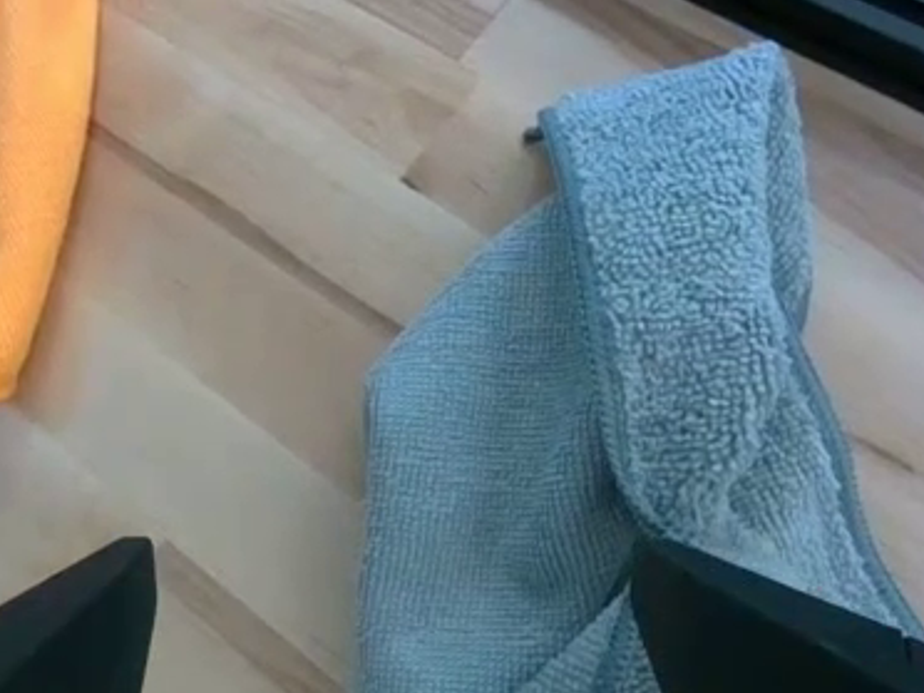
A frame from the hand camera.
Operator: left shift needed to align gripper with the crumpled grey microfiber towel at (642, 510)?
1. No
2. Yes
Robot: 1
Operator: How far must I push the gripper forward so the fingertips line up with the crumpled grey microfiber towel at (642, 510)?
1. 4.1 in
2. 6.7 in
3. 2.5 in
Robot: 3
